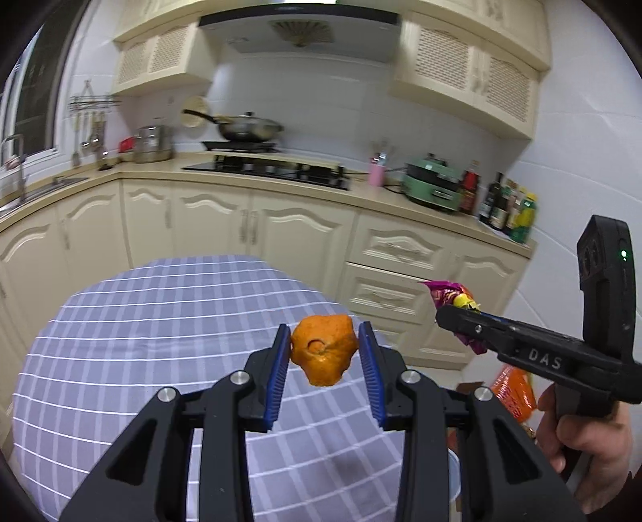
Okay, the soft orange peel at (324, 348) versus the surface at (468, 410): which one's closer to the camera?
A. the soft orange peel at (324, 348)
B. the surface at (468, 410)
B. the surface at (468, 410)
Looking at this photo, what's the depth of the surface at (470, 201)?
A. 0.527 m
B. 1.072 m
B. 1.072 m
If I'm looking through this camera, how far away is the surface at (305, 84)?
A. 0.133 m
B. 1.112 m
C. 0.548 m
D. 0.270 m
B. 1.112 m
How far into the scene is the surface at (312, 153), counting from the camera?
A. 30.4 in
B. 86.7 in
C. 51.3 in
C. 51.3 in
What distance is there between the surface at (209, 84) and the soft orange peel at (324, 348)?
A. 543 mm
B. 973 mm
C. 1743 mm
C. 1743 mm
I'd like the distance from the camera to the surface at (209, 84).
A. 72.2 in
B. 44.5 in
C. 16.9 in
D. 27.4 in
B. 44.5 in
